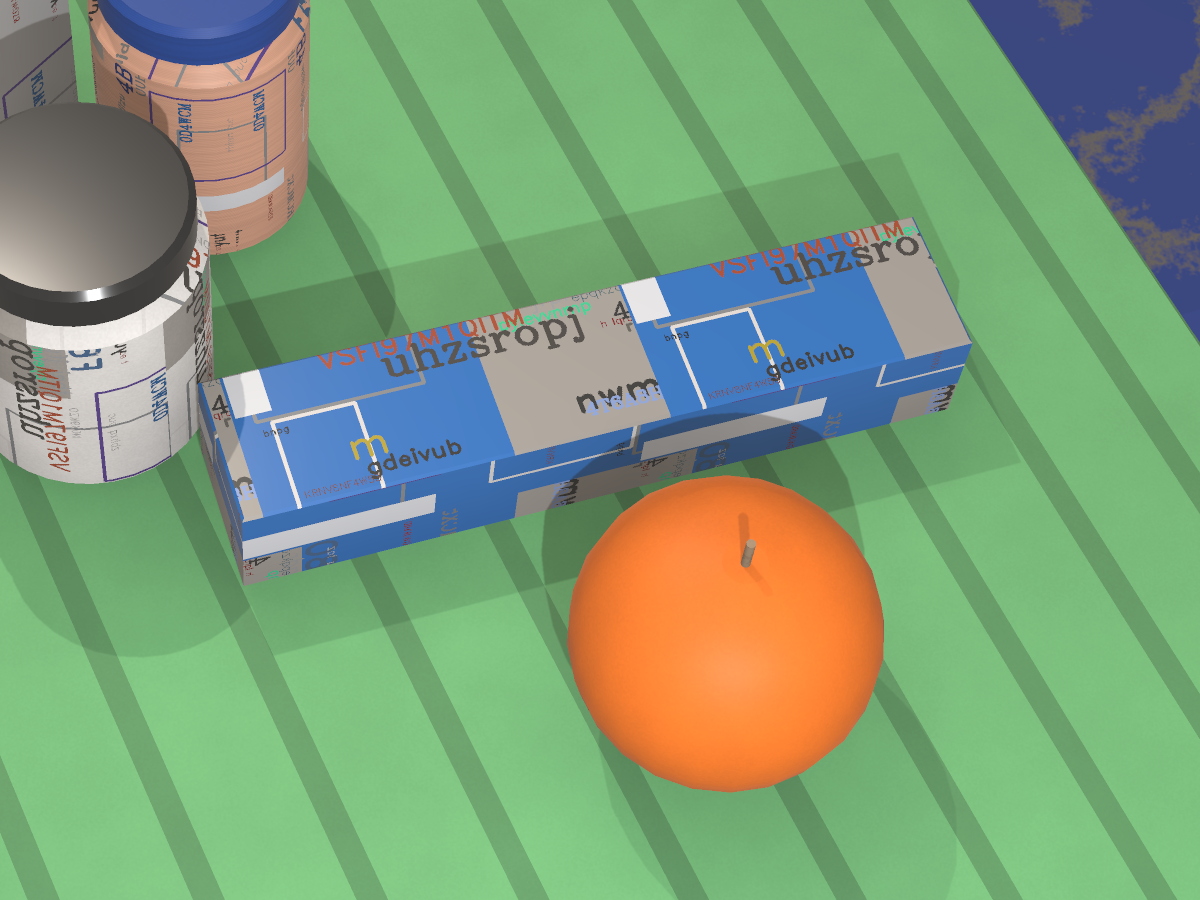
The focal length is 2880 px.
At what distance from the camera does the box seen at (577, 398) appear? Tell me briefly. It's about 787mm away.
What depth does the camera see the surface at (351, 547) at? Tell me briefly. Roughly 790mm.
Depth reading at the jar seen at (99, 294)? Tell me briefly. Estimated at 723mm.
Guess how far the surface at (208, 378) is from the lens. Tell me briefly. Maybe 799mm.
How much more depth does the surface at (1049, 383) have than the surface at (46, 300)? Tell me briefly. 127mm more distance.
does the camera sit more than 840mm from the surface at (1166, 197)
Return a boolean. True
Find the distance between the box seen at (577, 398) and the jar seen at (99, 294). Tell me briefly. Around 138mm, point to point.
